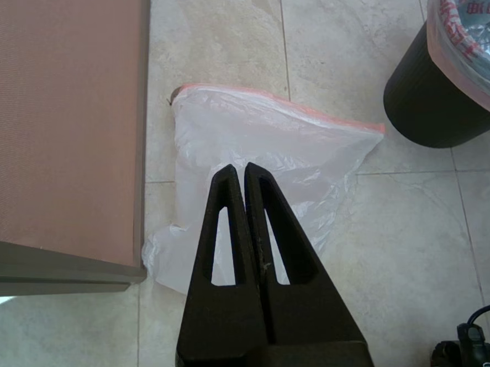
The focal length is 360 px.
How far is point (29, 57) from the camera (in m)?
0.313
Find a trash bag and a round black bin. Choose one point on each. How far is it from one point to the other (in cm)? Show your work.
Trash bag: at (240, 126), depth ≈ 63.1 cm
Round black bin: at (433, 113), depth ≈ 62.8 cm
Offset in the image plane ≈ 34.0 cm
Depth offset = 63.1 - 62.8 = 0.3 cm
Total distance = √(offset in the image plane² + depth offset²) = √(34.0² + 0.3²) = 34.0 cm
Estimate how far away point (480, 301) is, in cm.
62.6
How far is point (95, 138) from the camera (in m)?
0.461
